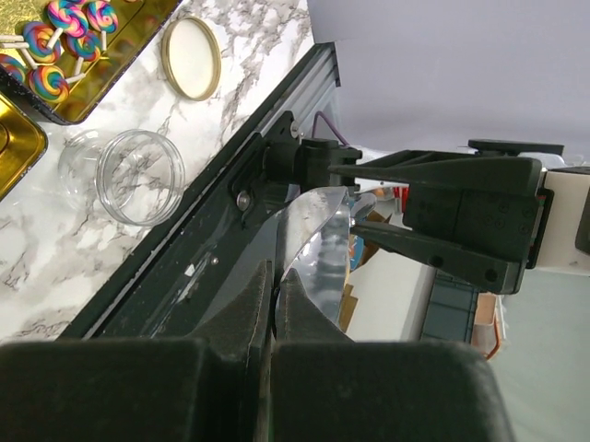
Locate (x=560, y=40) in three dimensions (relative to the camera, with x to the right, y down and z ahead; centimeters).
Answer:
(40.0, -28.0, 54.2)

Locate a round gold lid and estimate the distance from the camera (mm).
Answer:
[191,57], 404 mm

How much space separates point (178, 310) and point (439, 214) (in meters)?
0.341

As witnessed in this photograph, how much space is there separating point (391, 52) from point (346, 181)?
1.130ft

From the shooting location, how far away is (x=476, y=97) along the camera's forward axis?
666 mm

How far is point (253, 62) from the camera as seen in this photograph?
509 mm

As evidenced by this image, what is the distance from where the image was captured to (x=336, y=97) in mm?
787

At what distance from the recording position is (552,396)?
224.7 centimetres

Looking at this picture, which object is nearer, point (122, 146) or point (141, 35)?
point (141, 35)

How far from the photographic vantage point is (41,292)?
30.4cm

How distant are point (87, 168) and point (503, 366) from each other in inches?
110.99

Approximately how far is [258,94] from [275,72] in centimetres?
5.9

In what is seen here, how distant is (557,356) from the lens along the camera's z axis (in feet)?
7.719

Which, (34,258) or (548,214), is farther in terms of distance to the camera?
(34,258)

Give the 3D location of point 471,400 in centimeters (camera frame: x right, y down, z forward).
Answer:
(1.5, 1.5, 3.0)

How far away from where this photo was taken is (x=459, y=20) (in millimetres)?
582

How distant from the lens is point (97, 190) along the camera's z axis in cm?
32.0

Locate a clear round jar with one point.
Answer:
(138, 166)
